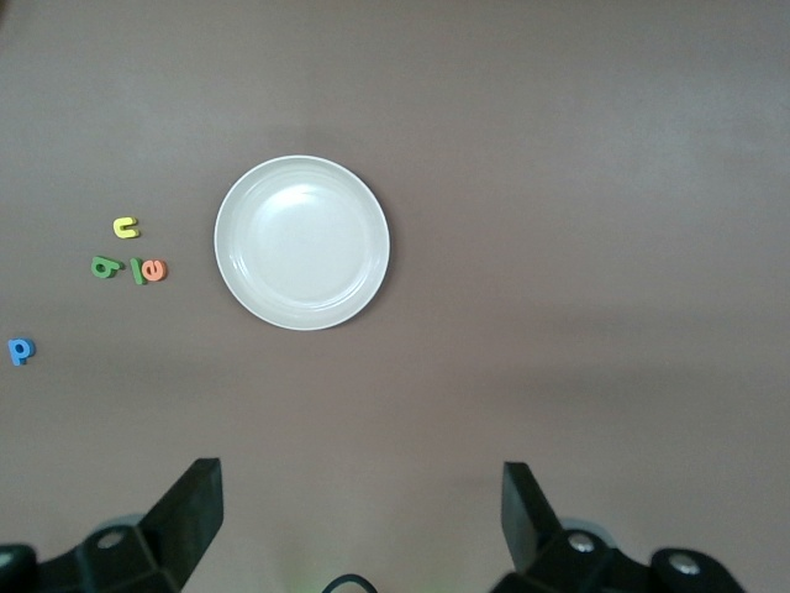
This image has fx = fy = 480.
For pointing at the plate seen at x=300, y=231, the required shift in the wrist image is up.
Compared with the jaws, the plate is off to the left.
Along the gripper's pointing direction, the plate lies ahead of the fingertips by 410mm.
